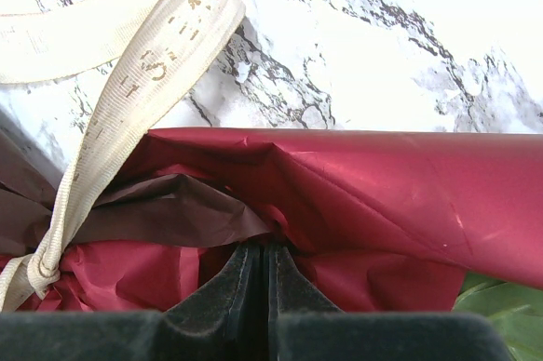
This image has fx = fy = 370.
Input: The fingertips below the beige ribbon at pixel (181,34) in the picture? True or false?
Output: True.
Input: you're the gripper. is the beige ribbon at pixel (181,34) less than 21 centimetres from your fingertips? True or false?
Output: True.
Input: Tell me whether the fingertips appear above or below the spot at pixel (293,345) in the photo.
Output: Above.
